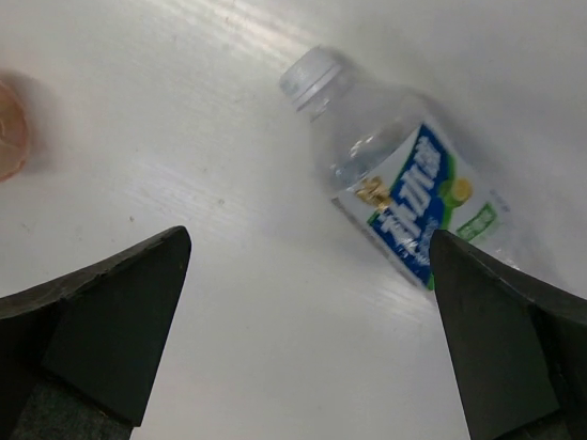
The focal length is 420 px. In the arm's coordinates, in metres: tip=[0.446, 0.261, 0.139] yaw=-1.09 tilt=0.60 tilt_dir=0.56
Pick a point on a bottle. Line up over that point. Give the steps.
Bottle: at (391, 170)
Going straight down, the gripper lands at: (325, 166)
Error right in the image ≈ 0.034 m
Error up in the image ≈ 0.011 m
Image right, in the arm's axes = (cos(yaw), sin(yaw)) = (cos(-1.09), sin(-1.09)) = (0.462, -0.887)
Image up, in the arm's axes = (-sin(yaw), cos(yaw)) = (0.887, 0.462)
Move = error right * image right + error up * image up = 0.034 * (0.462, -0.887) + 0.011 * (0.887, 0.462) = (0.025, -0.025) m
New position = tip + move = (0.446, 0.261) + (0.025, -0.025) = (0.471, 0.236) m
Length of the move = sqrt(0.025^2 + (-0.025)^2) = 0.035 m
Lined up to begin with (within 0.02 m)? 0.035 >= 0.02, so no
